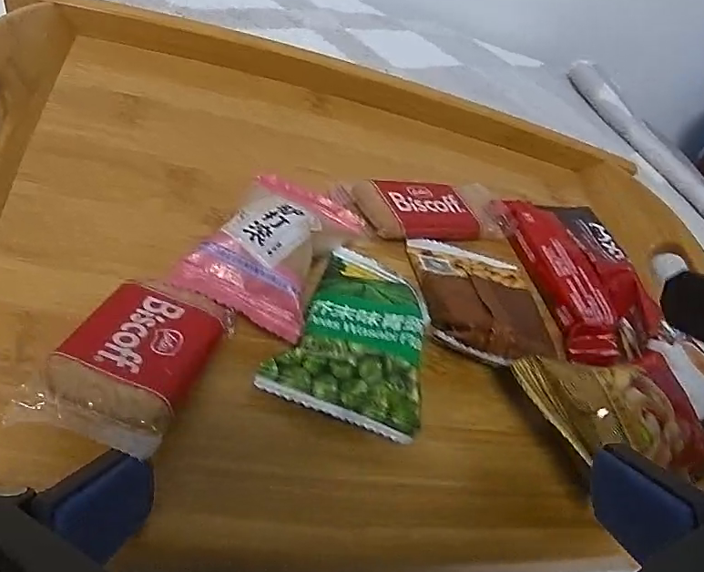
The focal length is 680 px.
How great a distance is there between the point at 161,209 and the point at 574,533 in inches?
7.22

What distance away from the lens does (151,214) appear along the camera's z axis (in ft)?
0.793

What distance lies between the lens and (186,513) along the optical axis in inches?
6.92

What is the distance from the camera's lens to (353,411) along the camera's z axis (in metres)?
0.207

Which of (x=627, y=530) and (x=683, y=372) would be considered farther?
(x=683, y=372)

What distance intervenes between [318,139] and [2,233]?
0.507 ft

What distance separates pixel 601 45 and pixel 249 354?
569mm

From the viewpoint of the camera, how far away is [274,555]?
0.161 meters

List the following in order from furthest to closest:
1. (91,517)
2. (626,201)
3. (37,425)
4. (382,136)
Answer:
(626,201)
(382,136)
(37,425)
(91,517)

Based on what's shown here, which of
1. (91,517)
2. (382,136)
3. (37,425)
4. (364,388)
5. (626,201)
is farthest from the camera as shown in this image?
(626,201)

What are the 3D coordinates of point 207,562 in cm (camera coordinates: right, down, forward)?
(-3.7, 7.0, 15.9)

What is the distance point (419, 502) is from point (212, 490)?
0.215 ft

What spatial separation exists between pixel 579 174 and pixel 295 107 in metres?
0.185

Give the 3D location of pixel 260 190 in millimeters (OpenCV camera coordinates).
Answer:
(-33, -35, 246)

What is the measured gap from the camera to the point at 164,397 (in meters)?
0.188

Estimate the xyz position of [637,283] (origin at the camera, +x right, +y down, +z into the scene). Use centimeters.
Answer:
(13.7, -0.1, 30.7)

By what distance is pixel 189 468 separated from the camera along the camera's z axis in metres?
0.185

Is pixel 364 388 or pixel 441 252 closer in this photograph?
pixel 364 388

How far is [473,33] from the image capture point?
0.608 meters

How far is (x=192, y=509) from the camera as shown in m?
0.177

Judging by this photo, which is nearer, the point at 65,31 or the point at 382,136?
the point at 65,31

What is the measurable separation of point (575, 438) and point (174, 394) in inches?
5.13

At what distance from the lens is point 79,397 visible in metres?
0.179
